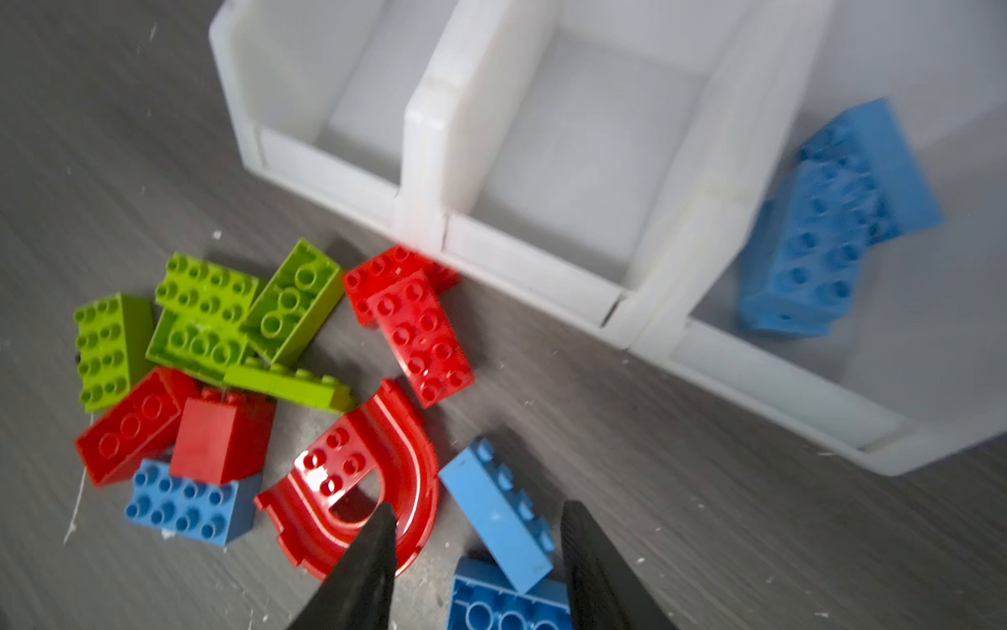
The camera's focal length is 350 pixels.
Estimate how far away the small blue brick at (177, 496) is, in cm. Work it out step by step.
Actual size: about 6.8 cm
Edges: (133, 488), (254, 512)
Size in pixels = sqrt((254 - 133)^2 + (512 - 488)^2) = 123 px
Distance from the camera = focal length * actual size / size in pixels = 350 * 6.8 / 123 = 19.3 cm
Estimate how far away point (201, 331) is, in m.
0.22
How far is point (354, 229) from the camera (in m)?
0.23
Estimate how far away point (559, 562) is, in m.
0.19
